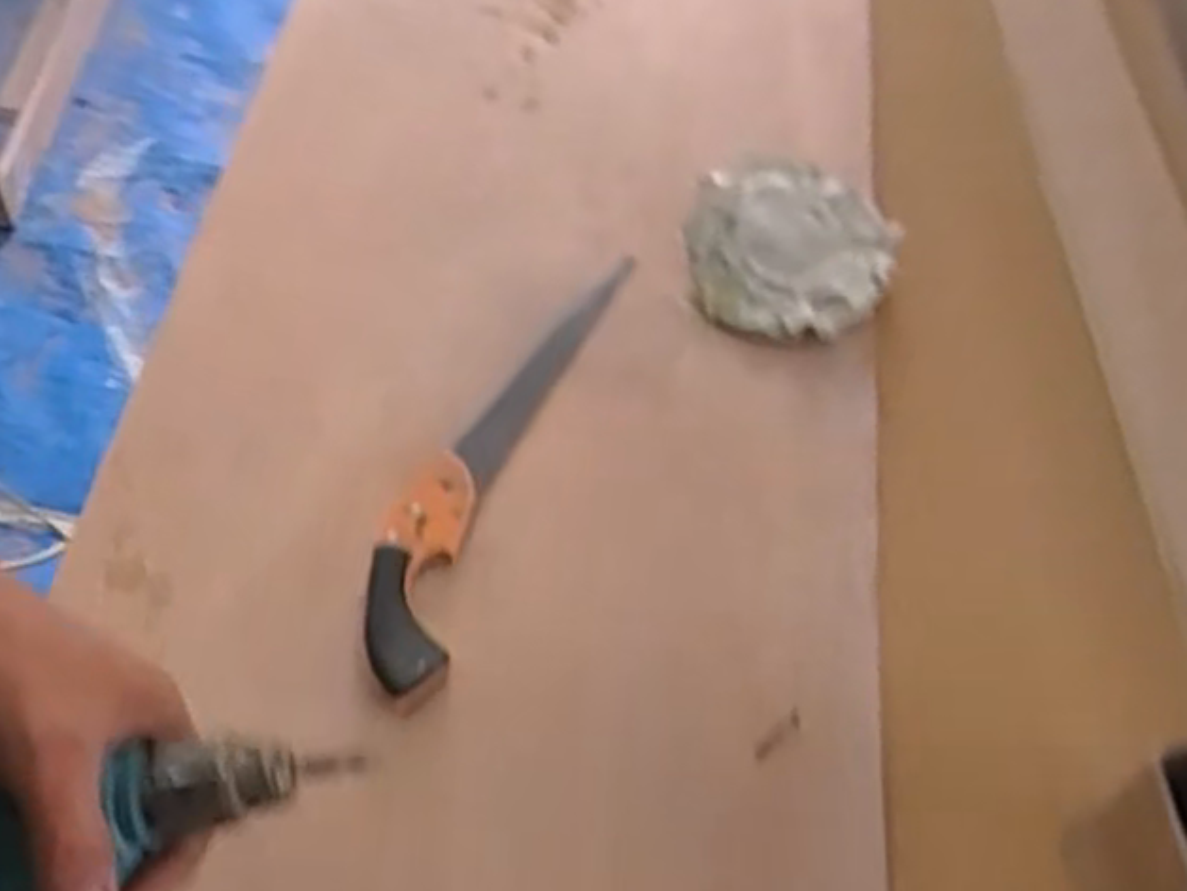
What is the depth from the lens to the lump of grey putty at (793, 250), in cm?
94.8
